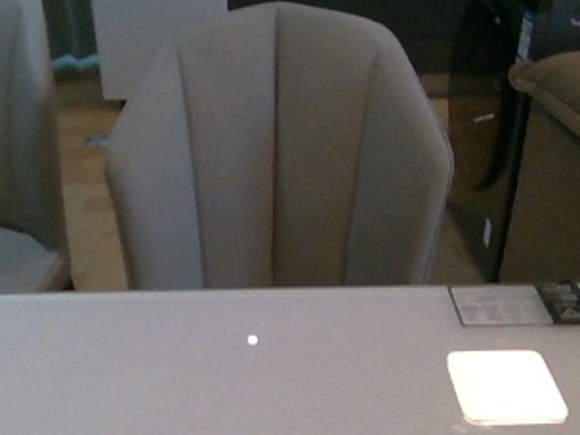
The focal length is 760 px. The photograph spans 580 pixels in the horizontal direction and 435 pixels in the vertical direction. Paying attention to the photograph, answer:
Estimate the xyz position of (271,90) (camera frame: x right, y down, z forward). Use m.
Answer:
(-0.026, -0.169, 1.058)

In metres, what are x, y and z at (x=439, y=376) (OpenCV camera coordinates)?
(0.139, 0.148, 0.701)

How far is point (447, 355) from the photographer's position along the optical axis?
2.405 ft

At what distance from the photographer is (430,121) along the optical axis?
1039mm

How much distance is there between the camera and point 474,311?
79.7 cm

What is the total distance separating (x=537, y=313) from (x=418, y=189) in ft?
0.918

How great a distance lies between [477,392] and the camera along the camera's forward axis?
2.232ft

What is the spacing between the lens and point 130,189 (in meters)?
0.997

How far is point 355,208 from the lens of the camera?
3.495ft

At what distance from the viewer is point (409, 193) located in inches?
40.58

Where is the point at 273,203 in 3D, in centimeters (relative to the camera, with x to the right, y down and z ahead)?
(-2.4, -1.8, 108.7)

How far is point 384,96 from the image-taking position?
1.033 metres

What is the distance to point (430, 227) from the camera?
41.04 inches
